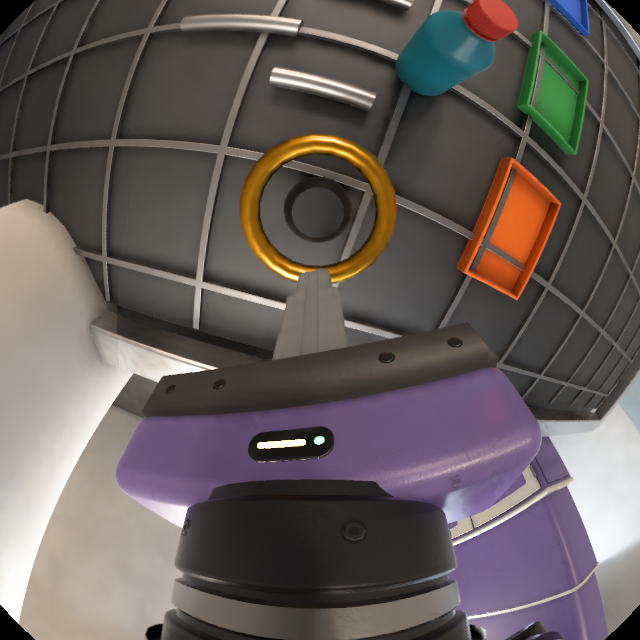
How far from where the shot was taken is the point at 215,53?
136mm

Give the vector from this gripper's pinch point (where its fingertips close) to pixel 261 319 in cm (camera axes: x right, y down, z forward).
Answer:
(-6.4, 2.4, 10.4)

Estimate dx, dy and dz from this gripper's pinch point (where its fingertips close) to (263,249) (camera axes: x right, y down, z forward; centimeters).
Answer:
(-3.9, -2.6, -0.4)

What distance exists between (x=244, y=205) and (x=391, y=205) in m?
0.102

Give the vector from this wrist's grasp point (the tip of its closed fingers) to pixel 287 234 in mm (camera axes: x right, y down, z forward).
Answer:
(-29, -58, 55)

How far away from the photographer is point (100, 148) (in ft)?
0.559

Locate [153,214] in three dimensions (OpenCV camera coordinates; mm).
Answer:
(-178, -113, 220)

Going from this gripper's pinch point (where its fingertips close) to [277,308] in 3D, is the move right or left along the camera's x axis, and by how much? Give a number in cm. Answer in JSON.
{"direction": "left", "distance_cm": 4.4}

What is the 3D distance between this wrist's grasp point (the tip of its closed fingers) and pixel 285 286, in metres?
0.091

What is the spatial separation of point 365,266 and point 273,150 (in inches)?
4.20

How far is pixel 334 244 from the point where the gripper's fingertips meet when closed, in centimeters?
8.0

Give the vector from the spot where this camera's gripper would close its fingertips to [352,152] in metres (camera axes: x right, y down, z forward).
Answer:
(0.024, -0.086, -0.039)

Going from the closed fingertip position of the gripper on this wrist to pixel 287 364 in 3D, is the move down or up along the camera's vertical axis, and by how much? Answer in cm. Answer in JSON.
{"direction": "down", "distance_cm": 3.8}

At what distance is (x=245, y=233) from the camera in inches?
6.86

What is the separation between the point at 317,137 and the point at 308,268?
0.096 metres

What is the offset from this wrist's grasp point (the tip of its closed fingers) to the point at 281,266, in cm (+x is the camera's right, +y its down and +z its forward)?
(-2.6, -1.5, 0.2)

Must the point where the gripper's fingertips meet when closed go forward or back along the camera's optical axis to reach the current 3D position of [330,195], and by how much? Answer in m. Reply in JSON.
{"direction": "back", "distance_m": 0.024}

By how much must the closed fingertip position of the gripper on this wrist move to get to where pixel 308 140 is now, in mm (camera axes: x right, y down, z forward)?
(-5, -93, -44)

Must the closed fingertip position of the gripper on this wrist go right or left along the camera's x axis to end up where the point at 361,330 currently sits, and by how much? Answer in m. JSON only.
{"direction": "right", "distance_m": 0.049}

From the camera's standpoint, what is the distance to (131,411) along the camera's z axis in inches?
64.16
